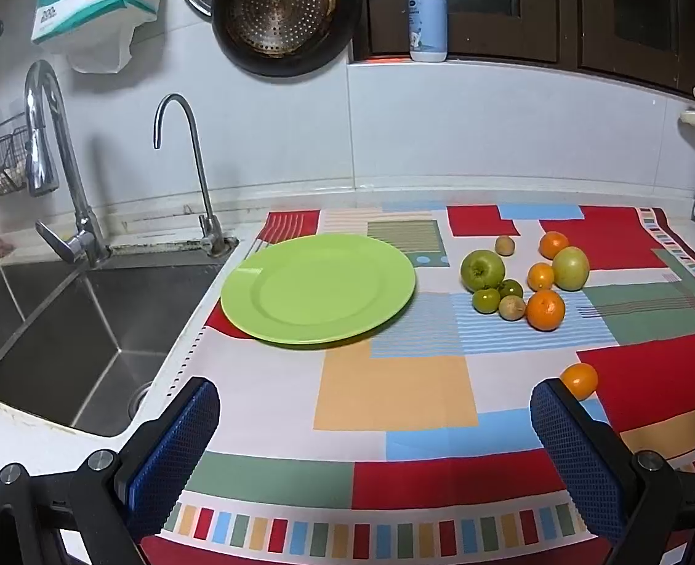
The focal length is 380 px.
Question: distance between the surface at column 102, row 338 and the surface at column 585, row 503? Use a full sentence.
Answer: Measured in 3D, the distance from the surface at column 102, row 338 to the surface at column 585, row 503 is 79.6 cm.

Question: How far does the surface at column 585, row 503 lie from the point of view of this shot? Use a full sentence.
Answer: As far as I can tell, the surface at column 585, row 503 is 6.5 cm from the camera.

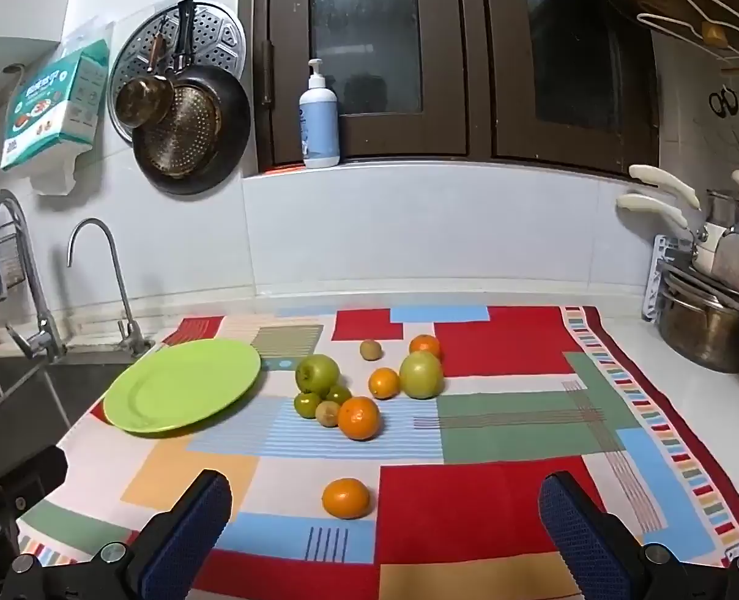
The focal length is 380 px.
Question: distance between the surface at column 117, row 156 and the surface at column 509, row 491? Use a full sentence.
Answer: Measured in 3D, the distance from the surface at column 117, row 156 to the surface at column 509, row 491 is 80.3 cm.

Question: How far does the surface at column 509, row 491 lie from the point of view of this shot? Use a full sentence.
Answer: As far as I can tell, the surface at column 509, row 491 is 26.5 cm from the camera.

